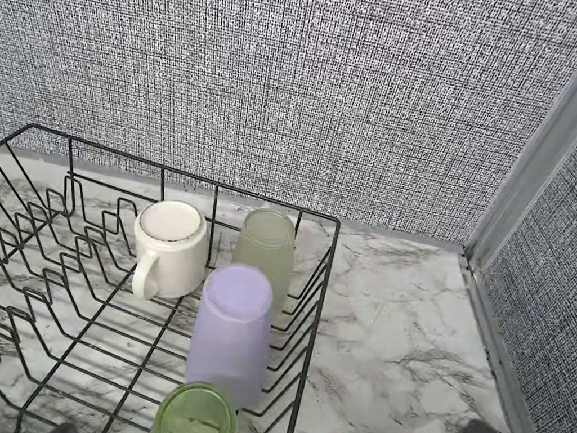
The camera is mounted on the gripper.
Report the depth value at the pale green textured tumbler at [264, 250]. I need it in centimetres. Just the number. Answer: 39.8
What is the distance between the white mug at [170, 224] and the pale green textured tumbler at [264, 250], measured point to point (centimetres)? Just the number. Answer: 11.9
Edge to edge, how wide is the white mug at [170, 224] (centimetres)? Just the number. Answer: 8.0
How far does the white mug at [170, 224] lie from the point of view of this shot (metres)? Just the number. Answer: 0.437
